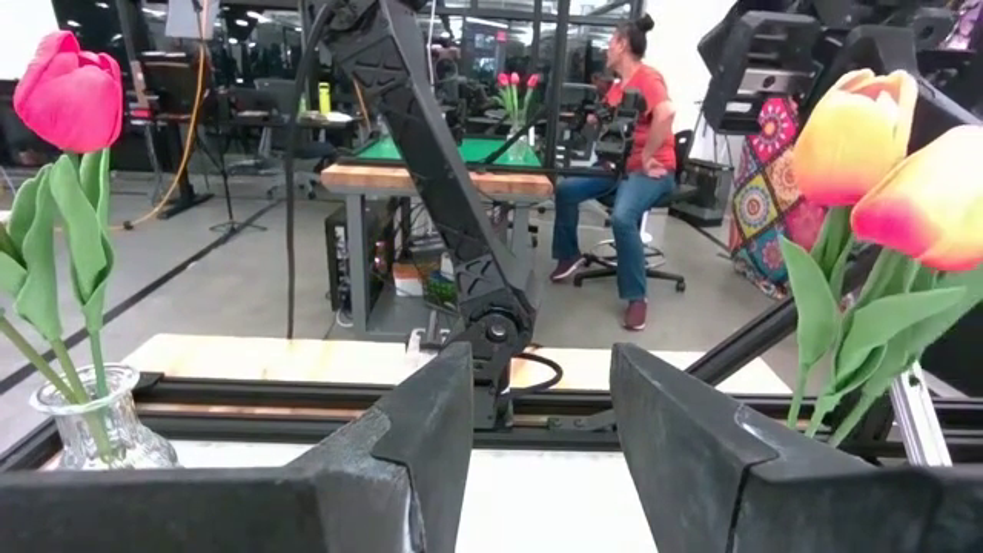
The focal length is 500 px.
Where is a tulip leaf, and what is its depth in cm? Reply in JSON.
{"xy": [36, 304], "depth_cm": 23.7}
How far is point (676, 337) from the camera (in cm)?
245.4
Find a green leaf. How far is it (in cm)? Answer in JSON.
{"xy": [817, 306], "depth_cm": 20.7}
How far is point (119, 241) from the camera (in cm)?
325.9
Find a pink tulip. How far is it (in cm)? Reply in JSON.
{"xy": [69, 86], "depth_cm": 18.8}
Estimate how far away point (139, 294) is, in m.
2.556
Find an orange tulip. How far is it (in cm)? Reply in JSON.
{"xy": [851, 145], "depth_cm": 16.3}
